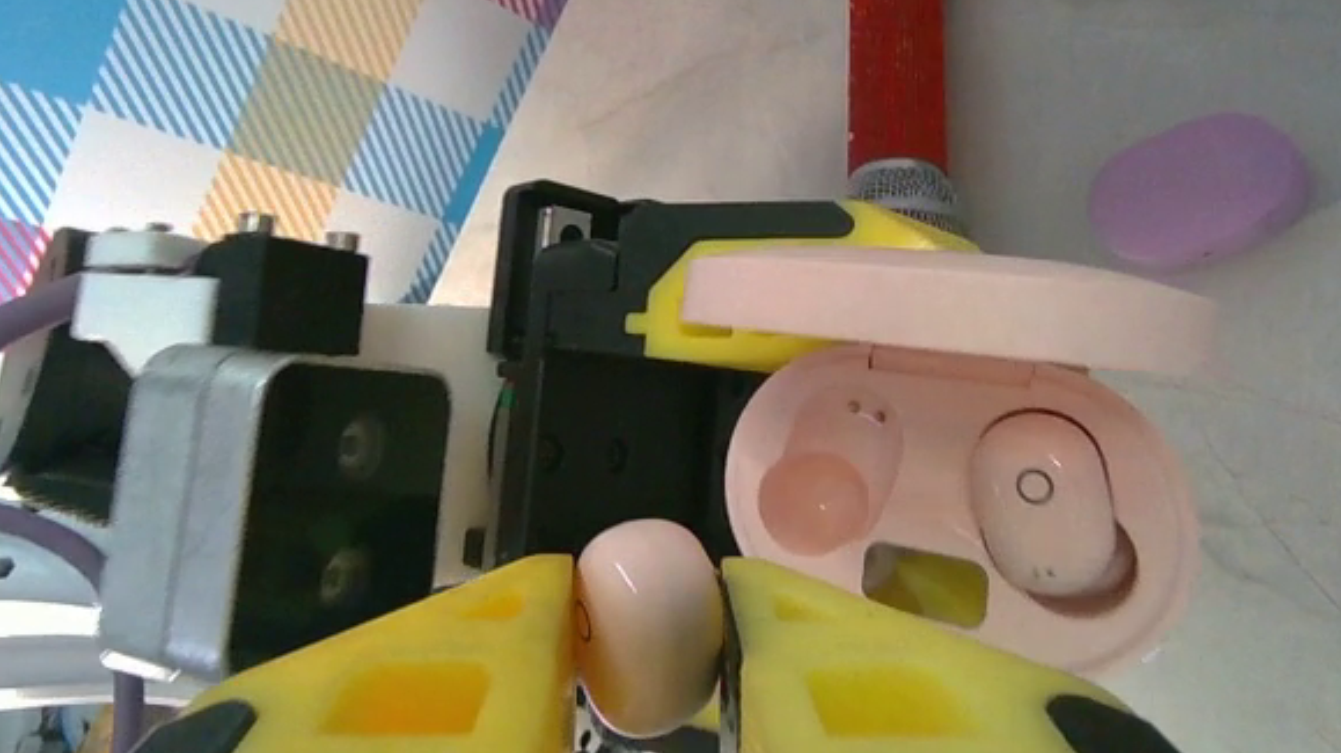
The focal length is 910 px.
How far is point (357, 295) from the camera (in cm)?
13.8
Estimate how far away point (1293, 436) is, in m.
0.265
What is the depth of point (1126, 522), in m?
0.107
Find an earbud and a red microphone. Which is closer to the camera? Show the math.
Earbud: pixel (649, 601), depth ≈ 8.3 cm
Red microphone: pixel (895, 56), depth ≈ 36.8 cm
Depths: 8.3 < 36.8
Answer: earbud
